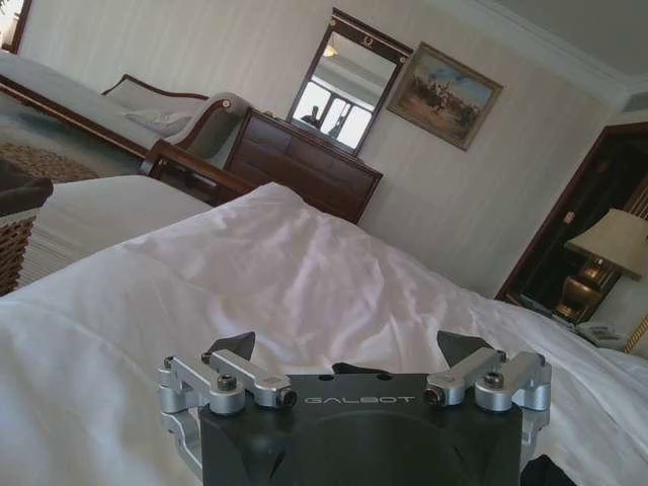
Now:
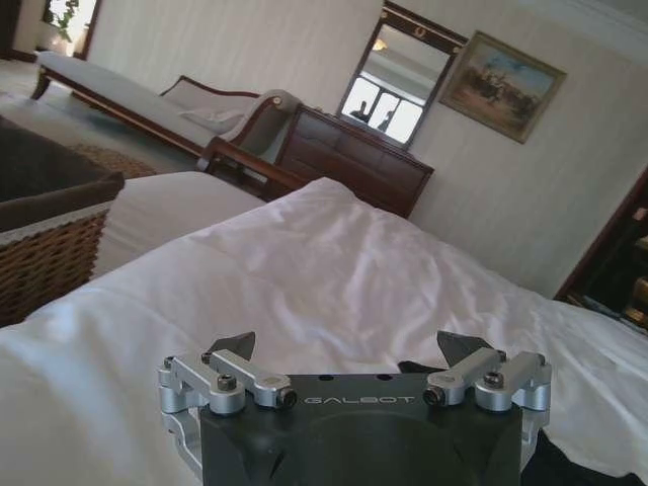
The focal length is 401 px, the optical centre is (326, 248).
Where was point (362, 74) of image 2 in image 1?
[314, 79]
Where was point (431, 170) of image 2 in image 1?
[380, 175]
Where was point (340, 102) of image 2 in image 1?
[291, 107]
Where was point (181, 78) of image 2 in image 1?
[125, 77]
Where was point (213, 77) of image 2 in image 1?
[159, 77]
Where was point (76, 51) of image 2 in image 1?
[6, 42]
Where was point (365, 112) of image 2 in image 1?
[316, 117]
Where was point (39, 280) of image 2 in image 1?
out of view
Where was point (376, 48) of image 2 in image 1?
[326, 54]
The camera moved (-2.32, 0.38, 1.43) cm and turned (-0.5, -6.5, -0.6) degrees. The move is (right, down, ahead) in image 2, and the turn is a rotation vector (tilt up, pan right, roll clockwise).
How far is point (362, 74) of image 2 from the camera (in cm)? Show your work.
In image 1: (314, 79)
Lens distortion: small
Corrected for the turn = (314, 79) rotated by (0.5, 6.5, 0.6) degrees = (361, 74)
Shift in x = 361 - 362 = -1 px, too small to triangulate
Estimated depth ≈ 330.2 cm
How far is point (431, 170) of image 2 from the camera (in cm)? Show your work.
In image 1: (380, 175)
Lens distortion: small
Corrected for the turn = (380, 175) rotated by (0.5, 6.5, 0.6) degrees = (428, 171)
Shift in x = 428 - 431 = -3 px, too small to triangulate
Estimated depth ≈ 299.3 cm
